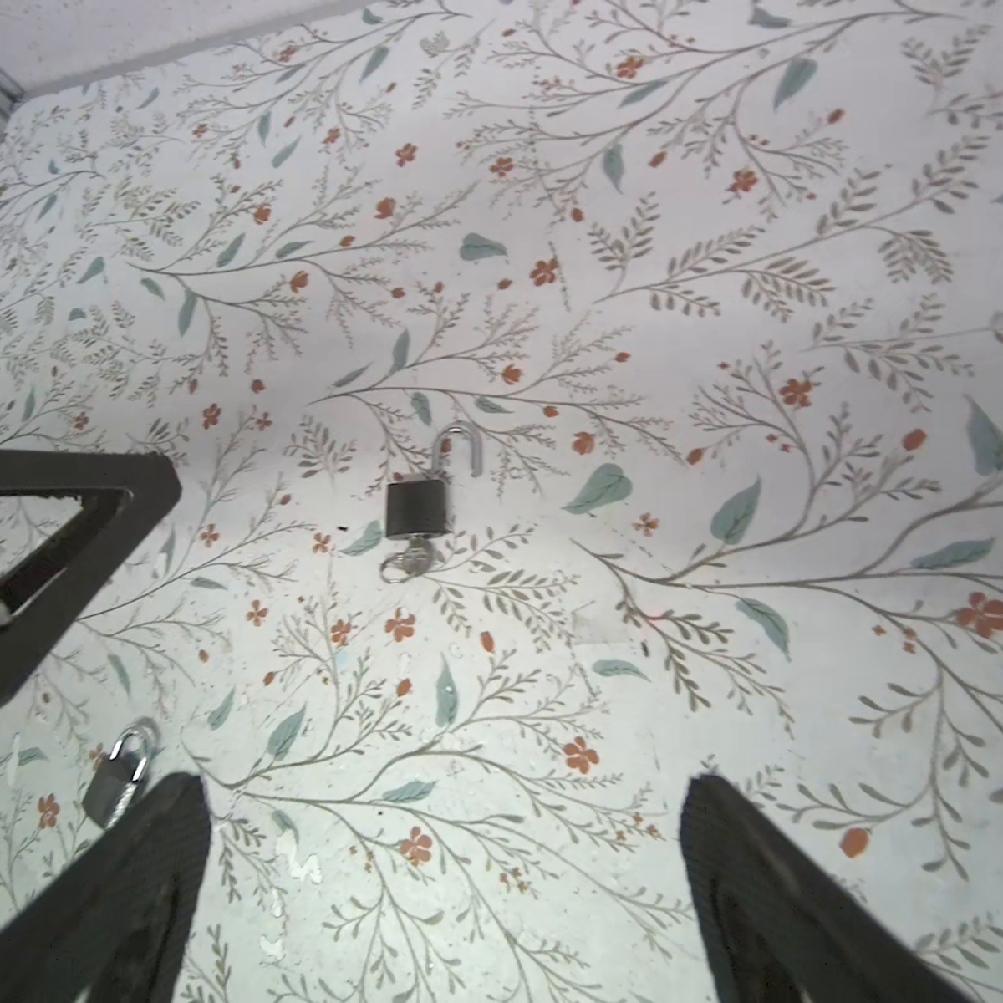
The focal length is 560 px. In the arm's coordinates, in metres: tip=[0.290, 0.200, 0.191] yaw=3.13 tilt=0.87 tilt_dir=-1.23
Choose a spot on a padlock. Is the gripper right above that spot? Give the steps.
Padlock: at (119, 775)
Going straight down, the gripper lands at: (593, 739)
Error right in the image: about -0.265 m
Error up in the image: about -0.022 m
Image right, in the arm's axes = (cos(yaw), sin(yaw)) = (cos(3.13), sin(3.13)) = (-1.000, 0.012)
Image up, in the arm's axes = (-sin(yaw), cos(yaw)) = (-0.012, -1.000)
Move = error right * image right + error up * image up = -0.265 * (-1.000, 0.012) + (-0.022) * (-0.012, -1.000) = (0.265, 0.019) m
Goal = tip + move = (0.290, 0.200) + (0.265, 0.019) = (0.555, 0.219) m
Distance to move = sqrt(0.265^2 + 0.019^2) = 0.266 m
Lined up (within 0.02 m)? 0.266 >= 0.02, so no
